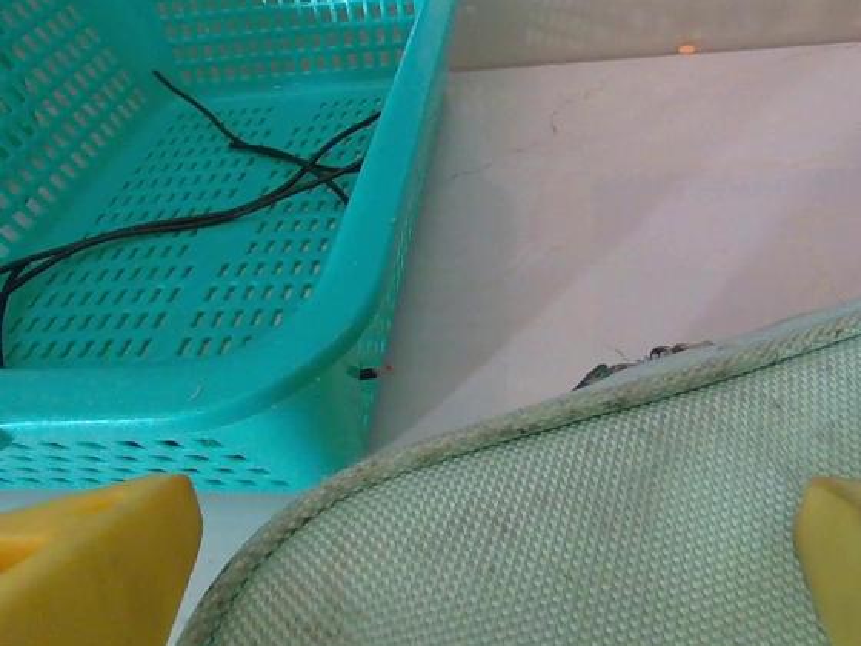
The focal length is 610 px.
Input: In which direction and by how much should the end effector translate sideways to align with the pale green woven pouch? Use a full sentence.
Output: Compared with the fingertips, the pale green woven pouch sits off to the side by 18 mm to the right.
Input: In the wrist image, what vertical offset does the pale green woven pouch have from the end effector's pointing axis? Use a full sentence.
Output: The up/down offset of the pale green woven pouch from the tool axis, in the gripper frame, is 3 mm down.
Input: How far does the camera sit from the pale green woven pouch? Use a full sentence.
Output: From the viewpoint of this photo, the pale green woven pouch is 96 mm away.
